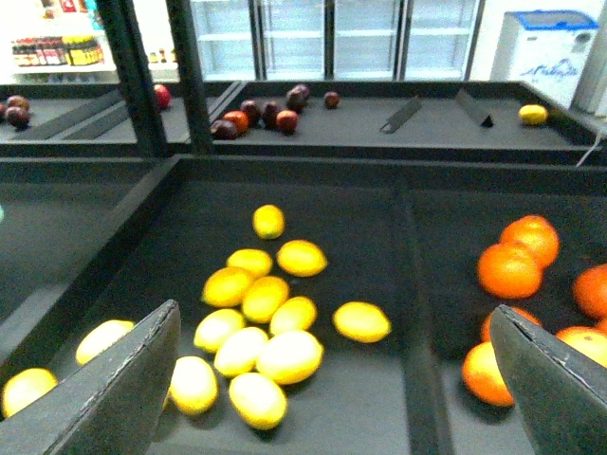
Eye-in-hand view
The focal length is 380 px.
width of the yellow lemon at column 300, row 258 in scene: 9 cm
